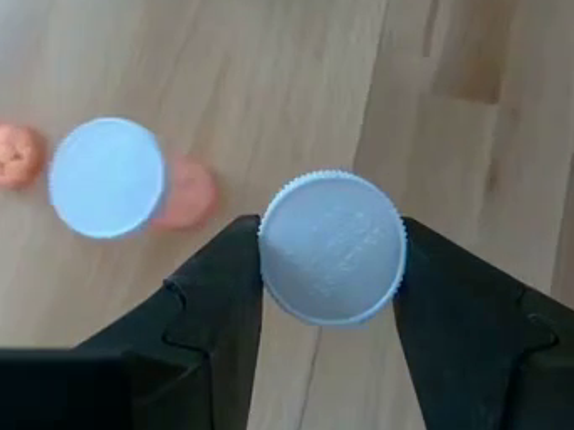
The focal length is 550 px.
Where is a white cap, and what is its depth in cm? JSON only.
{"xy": [329, 246], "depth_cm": 9.5}
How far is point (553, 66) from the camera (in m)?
0.31
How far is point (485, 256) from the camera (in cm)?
30.1
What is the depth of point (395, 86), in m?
0.32
